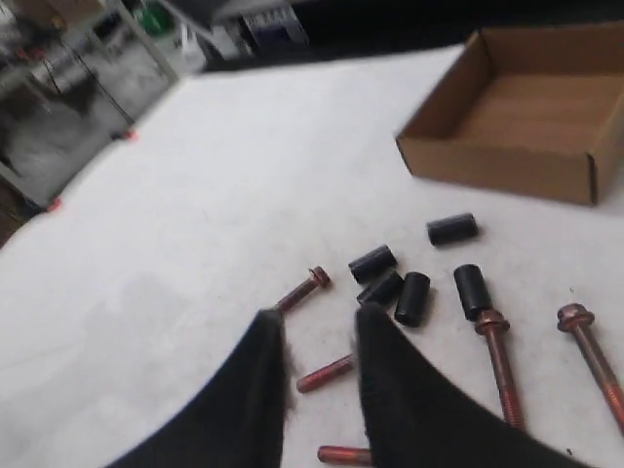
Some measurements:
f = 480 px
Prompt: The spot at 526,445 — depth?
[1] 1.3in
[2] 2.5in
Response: 2

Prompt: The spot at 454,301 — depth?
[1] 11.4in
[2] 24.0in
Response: 1

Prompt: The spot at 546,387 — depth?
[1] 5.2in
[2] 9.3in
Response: 2

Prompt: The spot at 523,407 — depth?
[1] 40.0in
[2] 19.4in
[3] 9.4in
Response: 3

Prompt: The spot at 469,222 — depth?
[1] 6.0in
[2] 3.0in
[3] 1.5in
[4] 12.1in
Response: 4

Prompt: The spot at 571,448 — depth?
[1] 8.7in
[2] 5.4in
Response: 1

